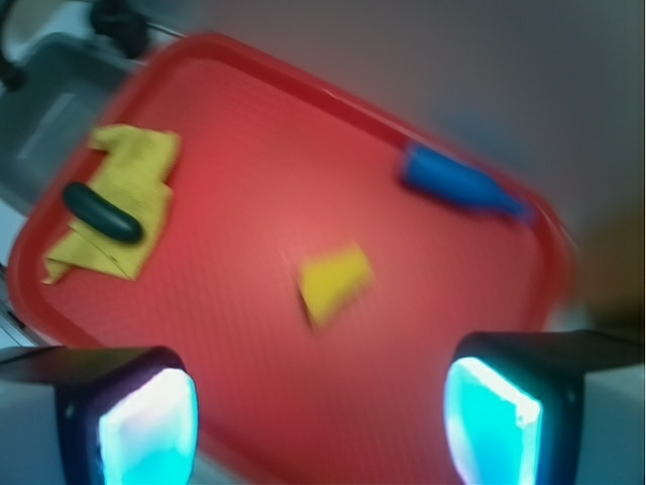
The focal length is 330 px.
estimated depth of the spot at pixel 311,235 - 27.6 centimeters.
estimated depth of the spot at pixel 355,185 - 28.6 centimeters.
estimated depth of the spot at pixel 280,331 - 25.7 centimeters.
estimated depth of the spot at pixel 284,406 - 24.5 centimeters.
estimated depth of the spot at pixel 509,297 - 26.6 centimeters.
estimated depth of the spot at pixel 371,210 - 28.1 centimeters.
